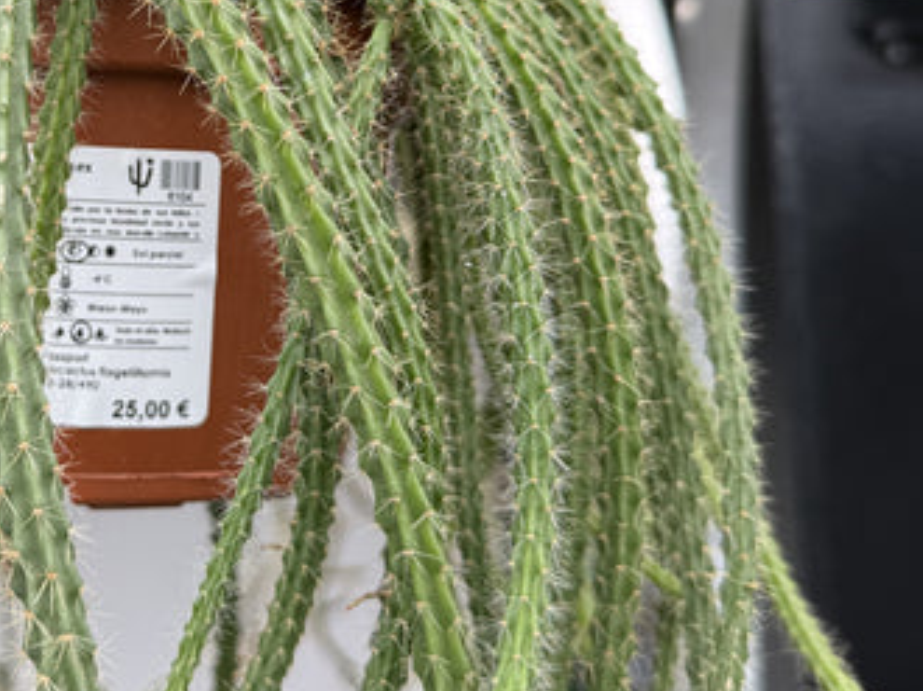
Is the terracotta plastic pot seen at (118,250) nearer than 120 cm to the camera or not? Yes
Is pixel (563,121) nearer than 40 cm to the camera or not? No
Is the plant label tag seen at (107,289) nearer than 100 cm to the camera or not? Yes
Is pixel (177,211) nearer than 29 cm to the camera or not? No
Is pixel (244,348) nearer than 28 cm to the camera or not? No
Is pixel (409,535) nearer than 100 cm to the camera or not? Yes
